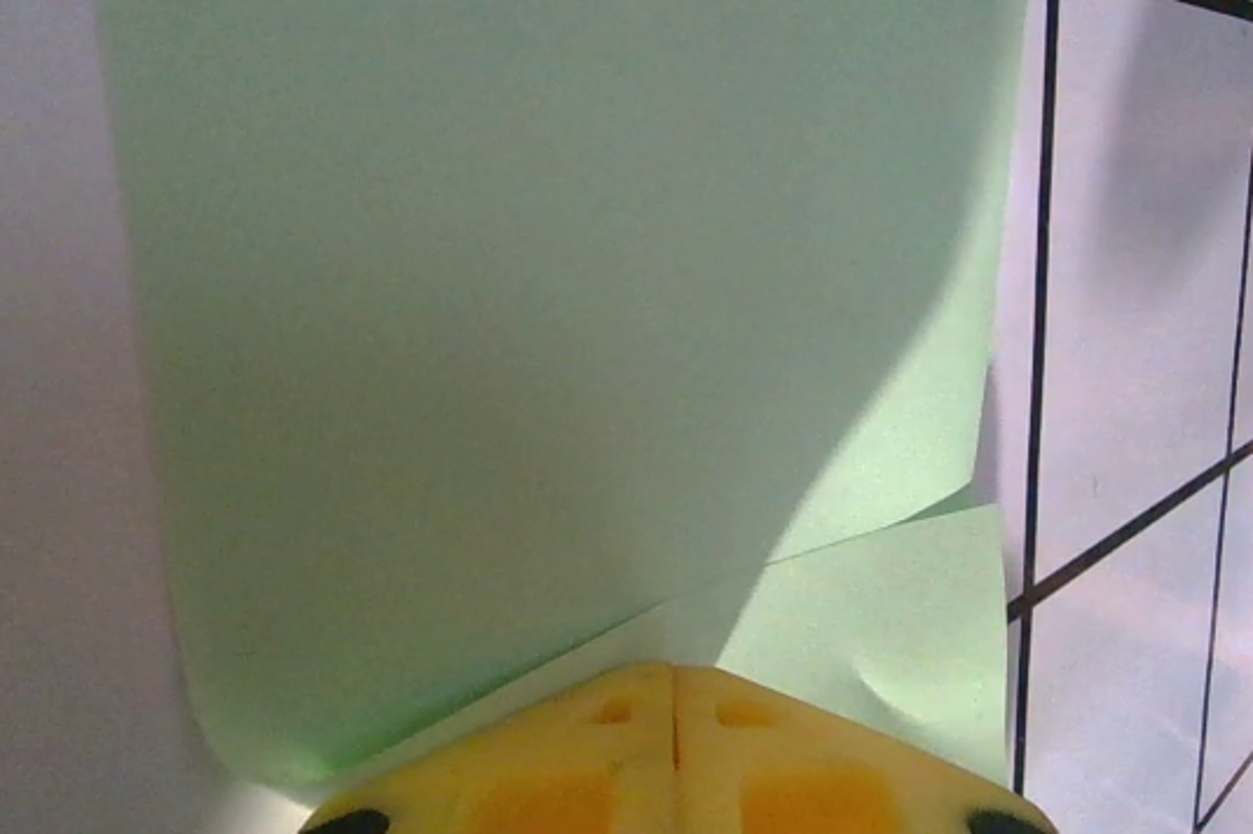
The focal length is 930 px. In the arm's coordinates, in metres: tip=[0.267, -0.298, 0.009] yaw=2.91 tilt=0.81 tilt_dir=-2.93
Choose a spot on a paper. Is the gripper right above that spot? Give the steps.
Paper: at (563, 146)
Spot straight below the gripper: (650, 706)
Gap right in the image ≈ -0.010 m
Gap up in the image ≈ 0.055 m
Image right, in the arm's axes = (cos(yaw), sin(yaw)) = (cos(2.91), sin(2.91)) = (-0.973, 0.230)
Image up, in the arm's axes = (-sin(yaw), cos(yaw)) = (-0.230, -0.973)
Move = gap right × image right + gap up × image up = -0.010 × (-0.973, 0.230) + 0.055 × (-0.230, -0.973) = (-0.003, -0.056) m
New position = tip + move = (0.267, -0.298) + (-0.003, -0.056) = (0.264, -0.354) m
Distance to move = √((-0.003)² + (-0.056)²) = 0.056 m
Lined up (within 0.02 m)? 0.056 ≥ 0.02, so no
